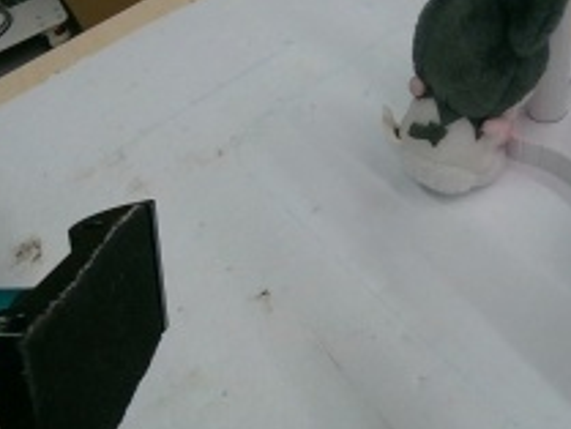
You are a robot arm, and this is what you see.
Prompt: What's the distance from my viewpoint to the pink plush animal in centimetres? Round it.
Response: No pink plush animal visible.

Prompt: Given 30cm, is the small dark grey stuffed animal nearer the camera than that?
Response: Yes.

